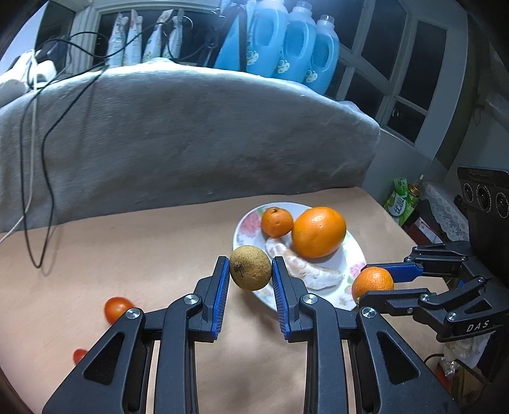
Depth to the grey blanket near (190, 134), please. Around 21.0cm
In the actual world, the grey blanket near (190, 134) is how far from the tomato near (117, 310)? Around 20.0cm
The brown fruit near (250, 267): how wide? Around 2.5cm
